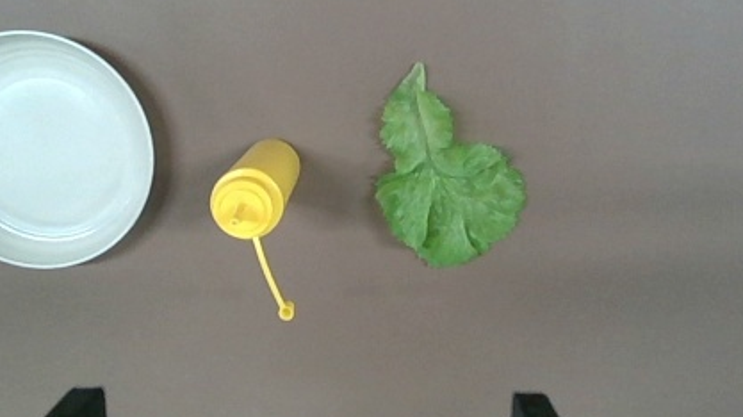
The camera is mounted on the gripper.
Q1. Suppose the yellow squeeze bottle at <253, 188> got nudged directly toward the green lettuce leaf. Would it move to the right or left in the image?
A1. right

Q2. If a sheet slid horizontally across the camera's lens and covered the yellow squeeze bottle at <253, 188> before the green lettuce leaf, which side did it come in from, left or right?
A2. left

